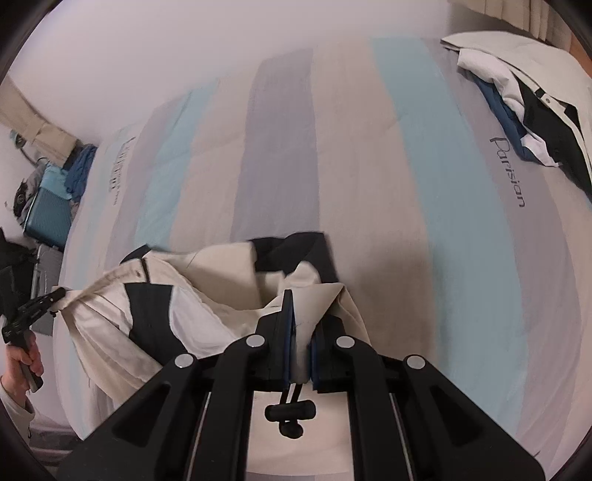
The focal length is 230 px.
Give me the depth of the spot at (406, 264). 24.5 cm
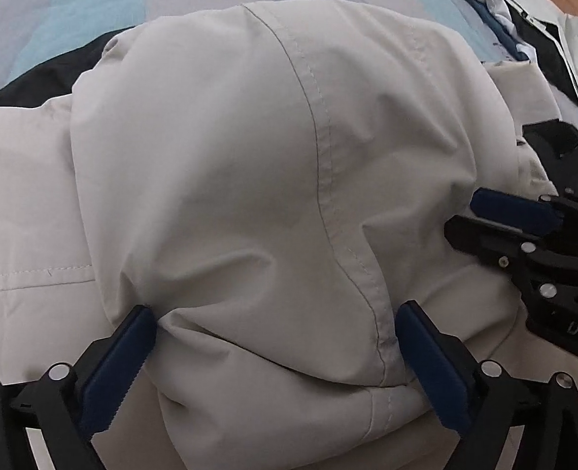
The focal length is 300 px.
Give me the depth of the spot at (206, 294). 9.7 cm
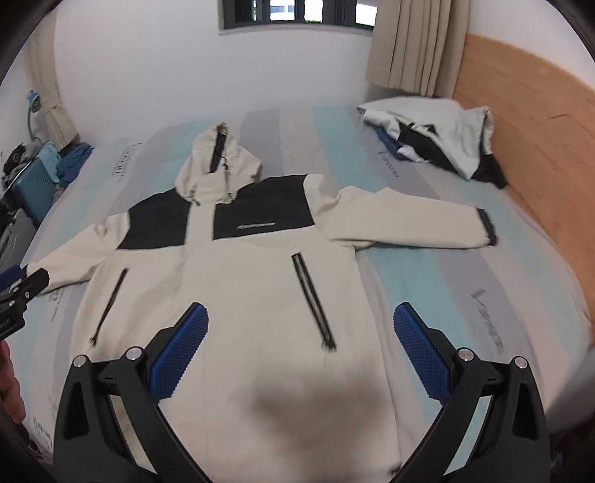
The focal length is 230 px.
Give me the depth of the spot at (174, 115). 82.4 cm
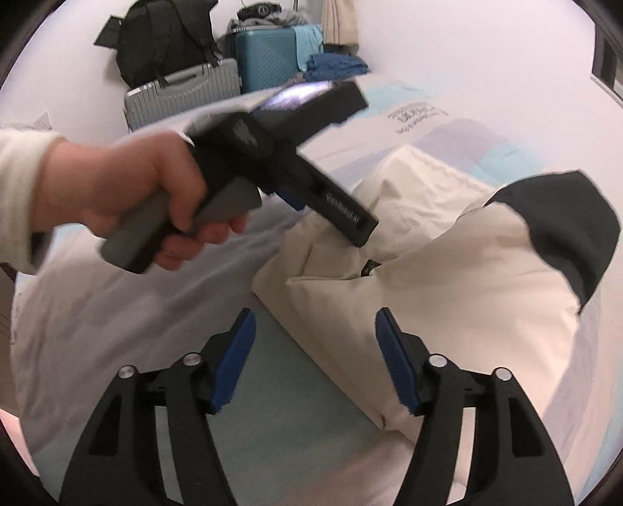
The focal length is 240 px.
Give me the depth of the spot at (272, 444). 13.6 cm
